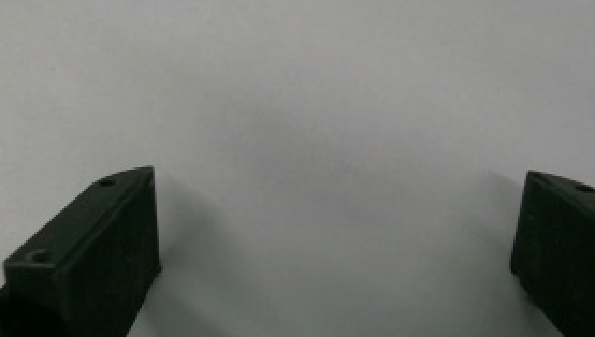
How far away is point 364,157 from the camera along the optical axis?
0.113 metres

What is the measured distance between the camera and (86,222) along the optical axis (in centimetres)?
6.7

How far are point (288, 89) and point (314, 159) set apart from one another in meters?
0.021

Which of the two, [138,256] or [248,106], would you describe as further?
[248,106]

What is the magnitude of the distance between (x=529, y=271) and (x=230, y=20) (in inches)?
3.80

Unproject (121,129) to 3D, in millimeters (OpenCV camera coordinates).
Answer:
(-44, -10, 115)

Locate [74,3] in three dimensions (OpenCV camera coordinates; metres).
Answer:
(-0.065, -0.048, 0.133)

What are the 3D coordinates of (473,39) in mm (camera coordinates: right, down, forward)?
(48, -35, 127)

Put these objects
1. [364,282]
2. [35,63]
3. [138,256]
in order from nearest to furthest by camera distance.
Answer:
1. [138,256]
2. [364,282]
3. [35,63]

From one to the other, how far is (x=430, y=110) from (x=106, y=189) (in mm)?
79

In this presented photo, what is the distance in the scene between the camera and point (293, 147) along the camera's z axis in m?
0.113

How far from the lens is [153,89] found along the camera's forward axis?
0.395 feet

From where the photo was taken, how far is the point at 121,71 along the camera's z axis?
0.403ft

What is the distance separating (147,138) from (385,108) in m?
0.060

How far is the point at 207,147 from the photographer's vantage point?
0.372 feet

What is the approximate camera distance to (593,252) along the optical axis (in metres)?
0.069

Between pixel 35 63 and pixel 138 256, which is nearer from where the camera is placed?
pixel 138 256

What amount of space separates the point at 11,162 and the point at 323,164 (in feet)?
0.248

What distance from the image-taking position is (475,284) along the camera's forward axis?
100 mm

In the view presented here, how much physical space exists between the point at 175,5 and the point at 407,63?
2.66 inches

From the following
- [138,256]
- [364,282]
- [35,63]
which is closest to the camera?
[138,256]

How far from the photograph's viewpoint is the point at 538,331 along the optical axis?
0.316ft
